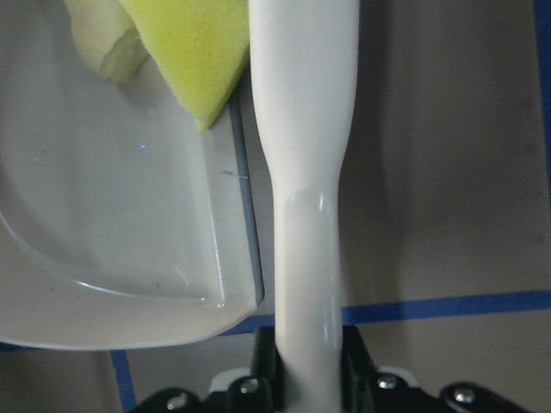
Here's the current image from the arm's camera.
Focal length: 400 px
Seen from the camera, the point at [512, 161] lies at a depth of 182 millimetres.
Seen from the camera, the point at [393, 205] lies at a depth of 194 millimetres.
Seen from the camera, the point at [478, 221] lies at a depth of 189 millimetres.
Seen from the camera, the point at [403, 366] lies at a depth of 205 millimetres.
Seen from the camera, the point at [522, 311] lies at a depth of 191 millimetres.
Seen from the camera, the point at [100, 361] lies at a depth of 235 millimetres.
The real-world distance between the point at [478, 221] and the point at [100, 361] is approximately 221 millimetres.
